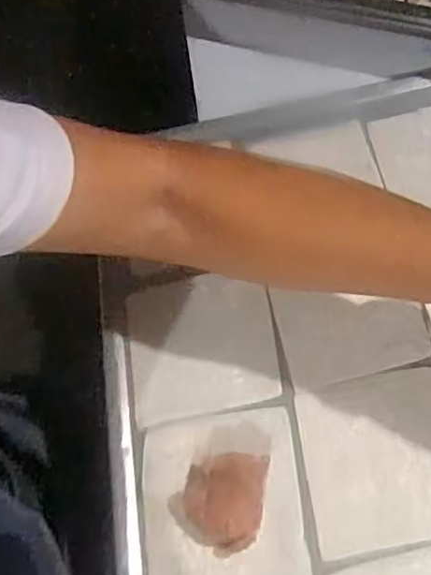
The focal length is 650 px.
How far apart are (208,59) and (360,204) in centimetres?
23.9

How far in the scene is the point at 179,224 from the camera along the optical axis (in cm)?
31.0

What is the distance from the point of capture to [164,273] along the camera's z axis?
41.3 cm

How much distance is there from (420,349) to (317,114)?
17.1cm

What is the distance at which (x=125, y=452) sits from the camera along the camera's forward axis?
38.0 centimetres

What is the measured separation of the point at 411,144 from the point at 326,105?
0.07 meters

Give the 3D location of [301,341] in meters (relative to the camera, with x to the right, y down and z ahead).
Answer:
(0.050, 0.028, 0.378)

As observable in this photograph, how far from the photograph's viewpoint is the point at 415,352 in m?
0.37

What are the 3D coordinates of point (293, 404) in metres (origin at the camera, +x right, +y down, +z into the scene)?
(0.044, 0.060, 0.371)

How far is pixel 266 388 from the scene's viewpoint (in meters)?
0.38

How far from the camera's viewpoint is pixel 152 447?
0.38m

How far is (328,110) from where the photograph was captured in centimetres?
43.0

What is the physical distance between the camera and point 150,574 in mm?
356

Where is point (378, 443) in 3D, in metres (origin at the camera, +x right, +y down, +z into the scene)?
(0.087, 0.078, 0.358)

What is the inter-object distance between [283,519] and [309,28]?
31.6 centimetres

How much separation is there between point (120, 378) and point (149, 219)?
11.7 centimetres

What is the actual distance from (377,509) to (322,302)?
10.7cm

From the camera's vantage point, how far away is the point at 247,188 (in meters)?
0.30
